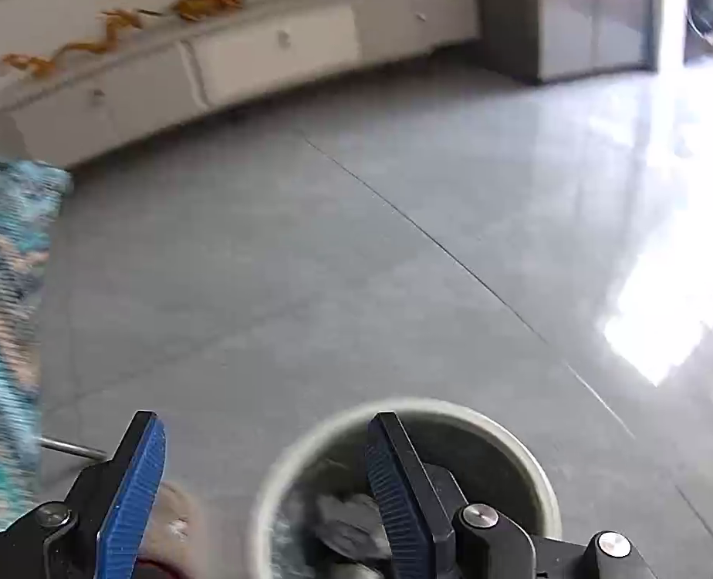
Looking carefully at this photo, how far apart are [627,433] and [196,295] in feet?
2.808

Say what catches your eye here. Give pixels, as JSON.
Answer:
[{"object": "white round trash bin", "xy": [410, 409]}]

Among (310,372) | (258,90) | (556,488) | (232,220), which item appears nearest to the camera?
(556,488)

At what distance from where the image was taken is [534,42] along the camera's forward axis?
1.577m

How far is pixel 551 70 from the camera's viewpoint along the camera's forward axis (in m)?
1.669

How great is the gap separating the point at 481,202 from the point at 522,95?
80.9 cm

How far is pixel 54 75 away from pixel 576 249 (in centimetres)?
154.1

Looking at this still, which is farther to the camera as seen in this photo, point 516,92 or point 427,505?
point 516,92

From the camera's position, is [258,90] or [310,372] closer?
[310,372]

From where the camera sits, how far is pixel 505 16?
162.0cm

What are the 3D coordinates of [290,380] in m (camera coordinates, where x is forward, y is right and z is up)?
(0.776, -0.108, -0.151)

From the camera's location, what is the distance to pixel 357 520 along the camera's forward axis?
417mm

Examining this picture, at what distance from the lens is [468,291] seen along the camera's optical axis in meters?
0.901

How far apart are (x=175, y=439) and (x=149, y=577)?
0.969ft

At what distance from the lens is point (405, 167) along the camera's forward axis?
4.164 feet

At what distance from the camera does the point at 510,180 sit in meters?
1.197

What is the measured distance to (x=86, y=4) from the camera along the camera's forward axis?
1217 mm

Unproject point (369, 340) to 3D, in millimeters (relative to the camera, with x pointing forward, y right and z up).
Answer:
(831, 23, -88)
